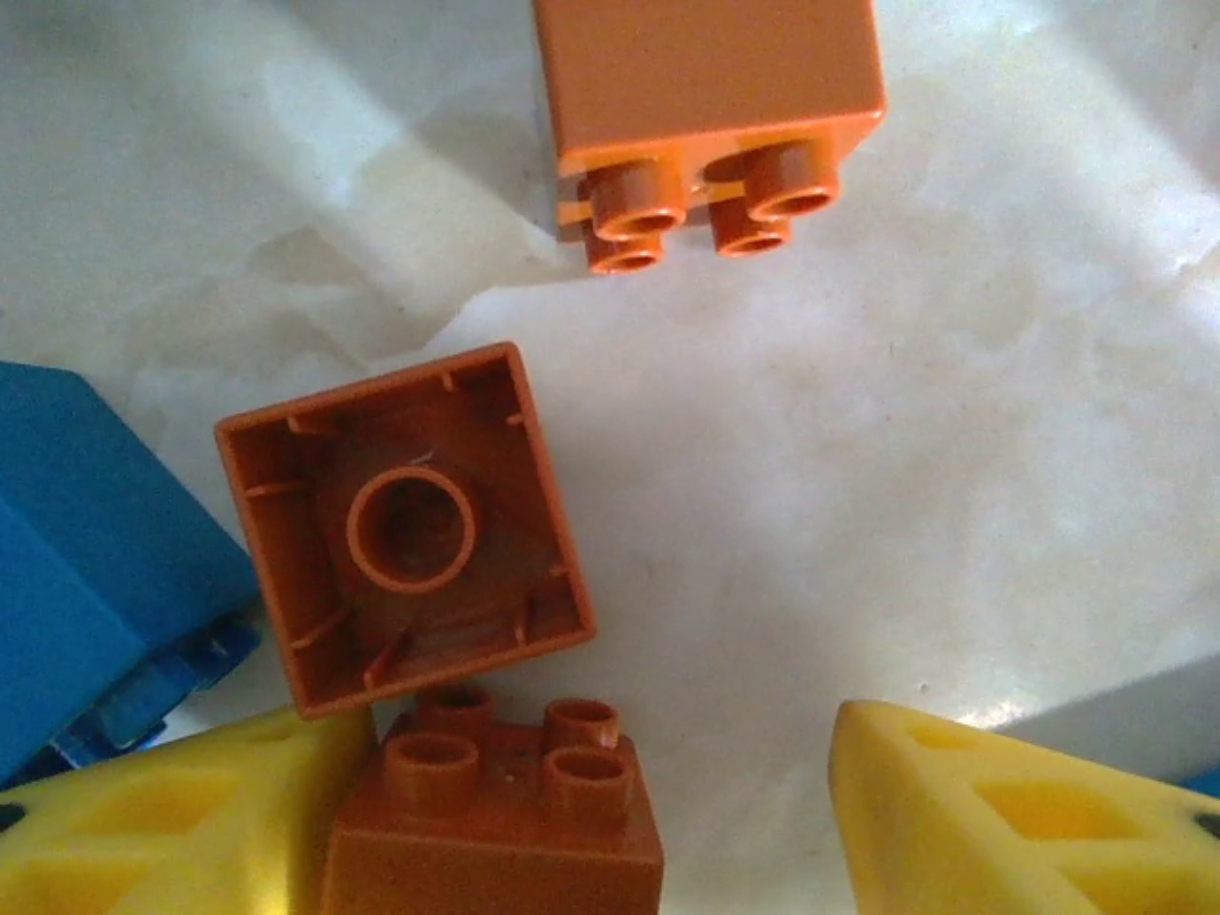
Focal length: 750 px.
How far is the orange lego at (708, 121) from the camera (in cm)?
7.0
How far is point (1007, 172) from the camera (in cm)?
10.3
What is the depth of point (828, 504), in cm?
10.2
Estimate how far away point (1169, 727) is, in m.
0.10
